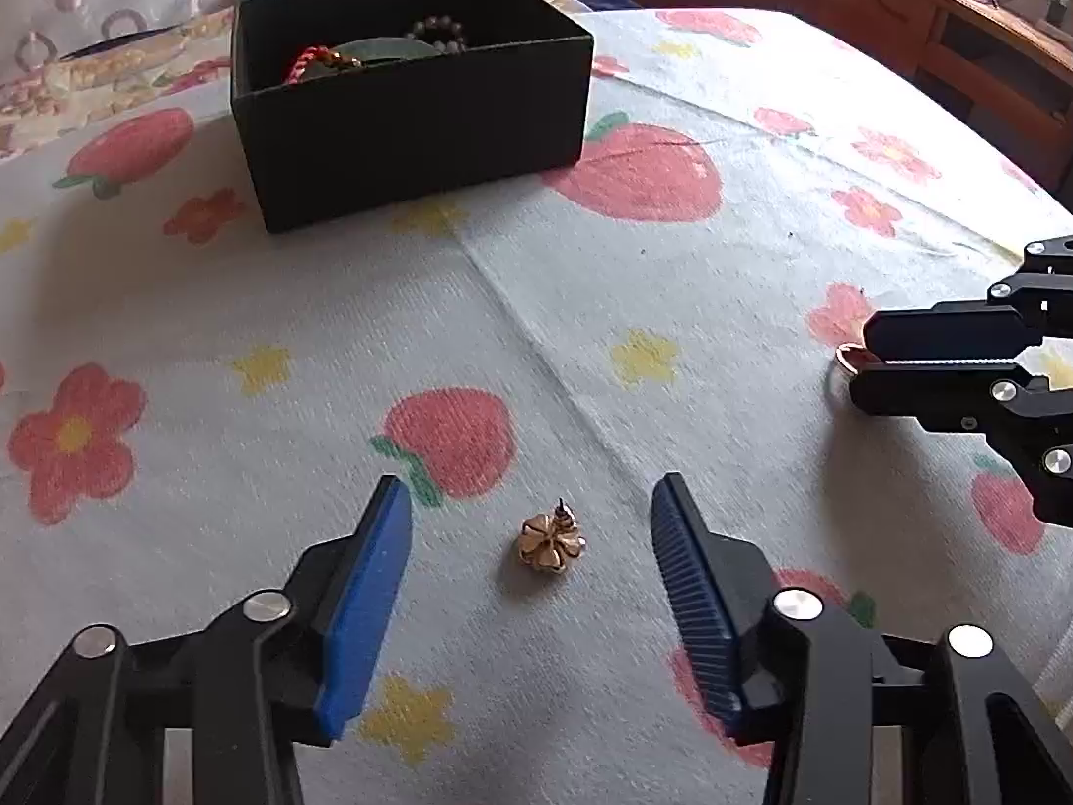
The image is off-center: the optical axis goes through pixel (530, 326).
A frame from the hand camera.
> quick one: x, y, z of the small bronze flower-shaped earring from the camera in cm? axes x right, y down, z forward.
0.3, 4.8, 13.3
